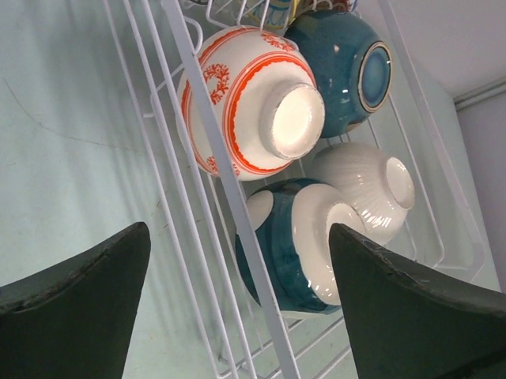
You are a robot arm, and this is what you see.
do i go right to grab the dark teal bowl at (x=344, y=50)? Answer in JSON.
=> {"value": true}
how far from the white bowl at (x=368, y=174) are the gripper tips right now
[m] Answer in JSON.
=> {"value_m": 0.205}
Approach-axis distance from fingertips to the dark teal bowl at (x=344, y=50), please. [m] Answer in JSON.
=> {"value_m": 0.183}
